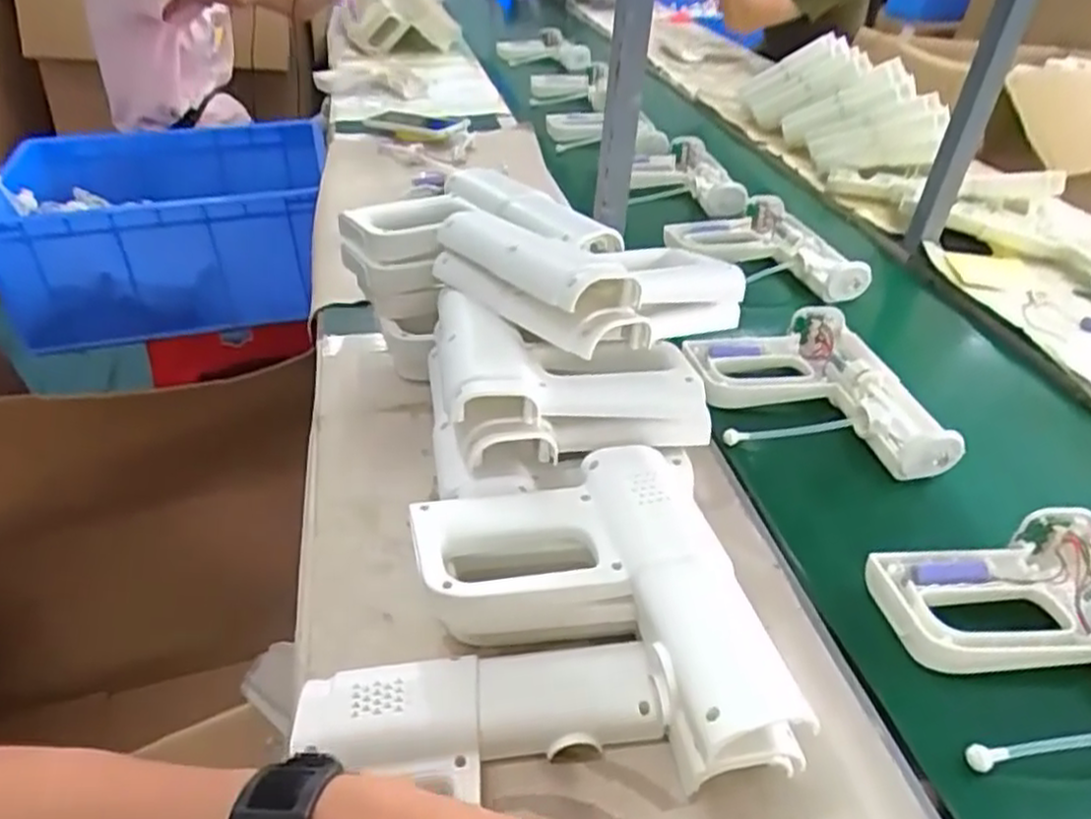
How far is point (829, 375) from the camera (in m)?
0.673
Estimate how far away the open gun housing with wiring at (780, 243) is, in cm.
93.5
